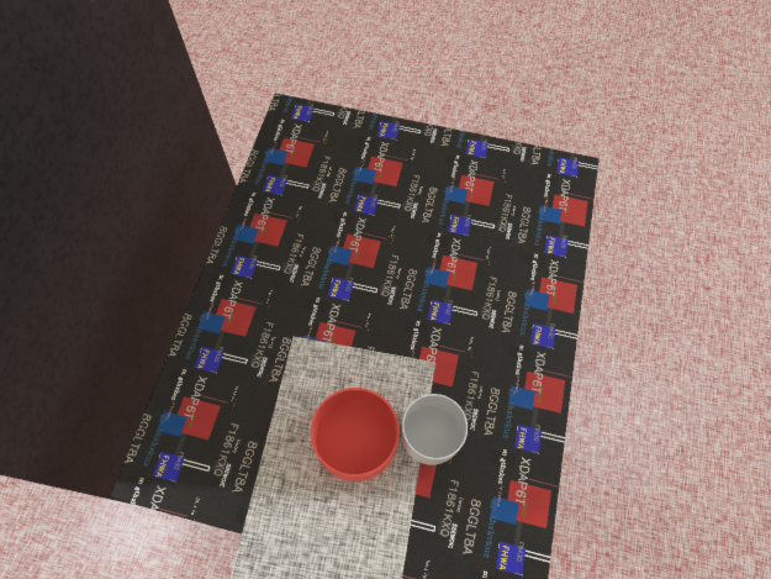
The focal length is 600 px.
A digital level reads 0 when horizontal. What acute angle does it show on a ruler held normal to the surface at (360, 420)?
90 degrees
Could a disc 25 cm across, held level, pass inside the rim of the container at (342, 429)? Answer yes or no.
No
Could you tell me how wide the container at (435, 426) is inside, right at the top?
9 cm
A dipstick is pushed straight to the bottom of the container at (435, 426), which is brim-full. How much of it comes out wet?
6 cm
